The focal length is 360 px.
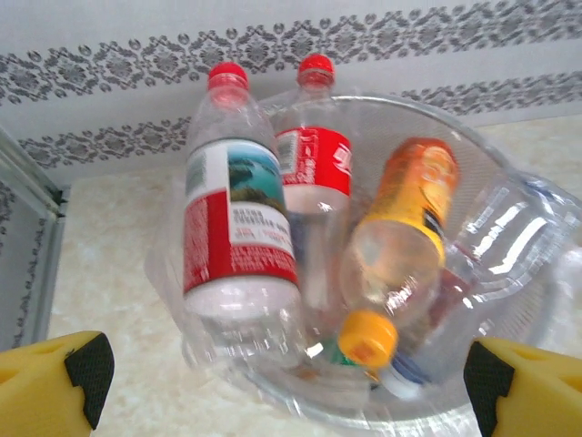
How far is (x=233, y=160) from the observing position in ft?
0.678

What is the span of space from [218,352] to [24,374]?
0.147 m

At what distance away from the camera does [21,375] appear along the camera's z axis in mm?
67

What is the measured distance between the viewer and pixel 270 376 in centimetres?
21.0

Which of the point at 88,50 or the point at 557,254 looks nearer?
the point at 557,254

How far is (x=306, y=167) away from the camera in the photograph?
9.73 inches

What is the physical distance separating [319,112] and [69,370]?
0.929 feet

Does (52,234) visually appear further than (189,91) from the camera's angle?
Yes

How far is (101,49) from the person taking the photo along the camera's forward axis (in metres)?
0.436

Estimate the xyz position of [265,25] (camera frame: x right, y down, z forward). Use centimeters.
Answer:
(-2.5, -24.5, 44.4)

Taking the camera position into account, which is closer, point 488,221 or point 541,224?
point 541,224

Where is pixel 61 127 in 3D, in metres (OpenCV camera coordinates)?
(-0.331, -0.140, 0.524)

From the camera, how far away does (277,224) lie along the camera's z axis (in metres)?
0.198

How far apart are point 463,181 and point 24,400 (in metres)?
0.327

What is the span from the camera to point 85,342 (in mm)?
83

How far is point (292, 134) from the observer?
0.256 metres

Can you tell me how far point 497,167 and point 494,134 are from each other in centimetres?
45.7

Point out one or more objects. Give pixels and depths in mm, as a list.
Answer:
- red-and-white labelled bottle [238, 228]: 184 mm
